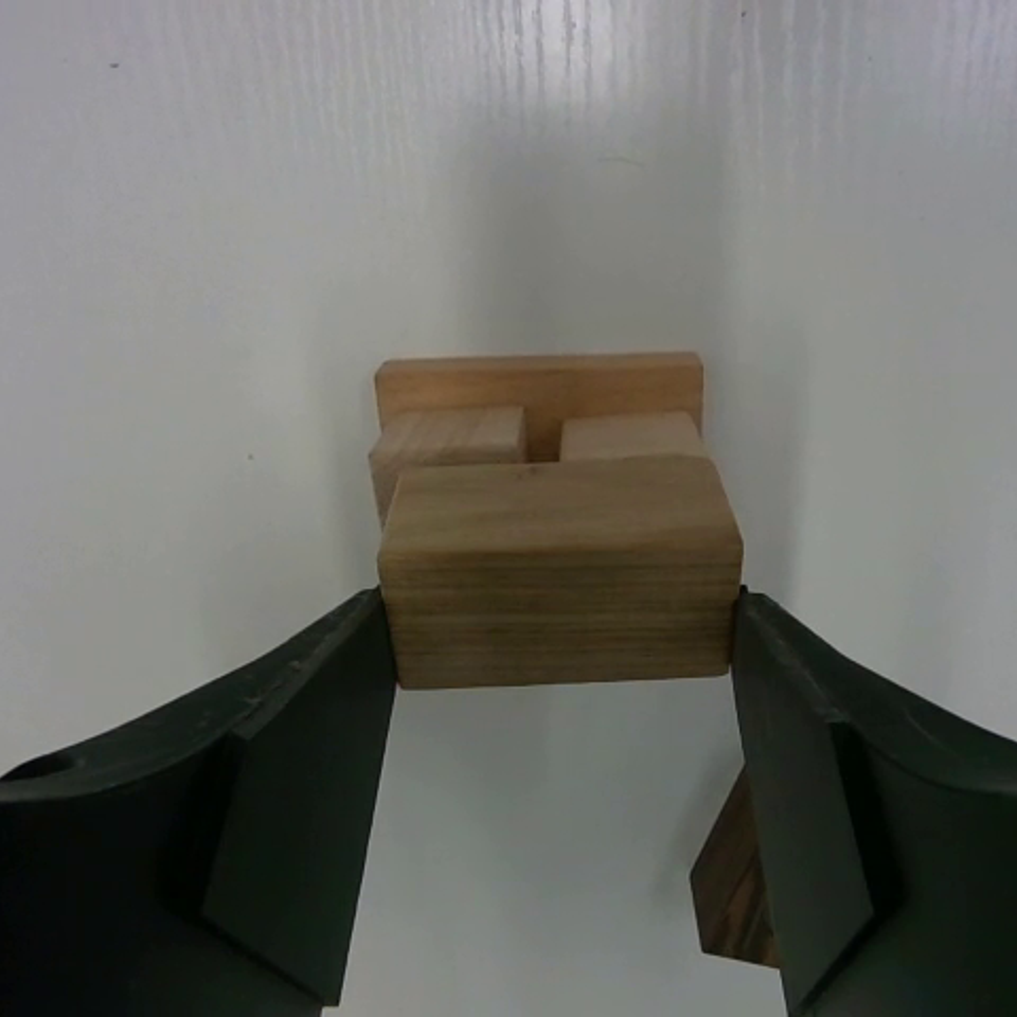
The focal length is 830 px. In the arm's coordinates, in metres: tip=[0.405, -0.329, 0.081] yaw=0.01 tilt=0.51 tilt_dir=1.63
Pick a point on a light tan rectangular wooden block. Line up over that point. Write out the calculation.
Light tan rectangular wooden block: at (543, 573)
Where the gripper would land: (563, 612)
Gap right in the image ≈ -0.003 m
Gap up in the image ≈ 0.012 m
Image right, in the arm's axes = (cos(yaw), sin(yaw)) = (cos(0.01), sin(0.01)) = (1.000, 0.010)
Image up, in the arm's axes = (-sin(yaw), cos(yaw)) = (-0.010, 1.000)
Move = gap right × image right + gap up × image up = -0.003 × (1.000, 0.010) + 0.012 × (-0.010, 1.000) = (-0.003, 0.012) m
Target = tip + move = (0.405, -0.329) + (-0.003, 0.012) = (0.402, -0.317) m
Distance to move = √((-0.003)² + 0.012²) = 0.012 m
Lined up to begin with (within 0.02 m)? 0.012 < 0.02, so yes
